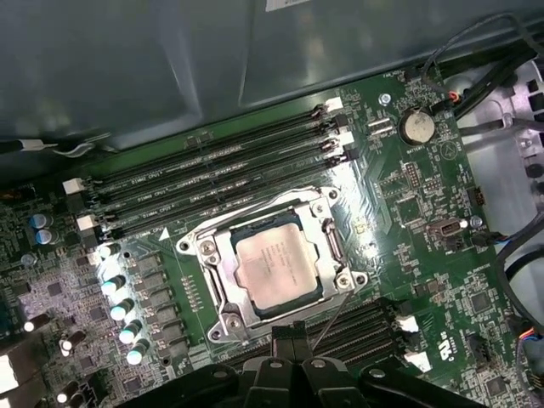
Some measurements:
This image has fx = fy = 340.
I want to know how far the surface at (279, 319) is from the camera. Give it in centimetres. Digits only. 20.1
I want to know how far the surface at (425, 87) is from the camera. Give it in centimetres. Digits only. 21.7
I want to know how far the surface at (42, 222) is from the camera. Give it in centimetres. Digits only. 17.8
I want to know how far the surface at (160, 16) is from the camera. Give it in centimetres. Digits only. 9.0
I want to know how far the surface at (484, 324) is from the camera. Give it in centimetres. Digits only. 22.3
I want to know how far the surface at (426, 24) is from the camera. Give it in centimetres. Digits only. 15.8
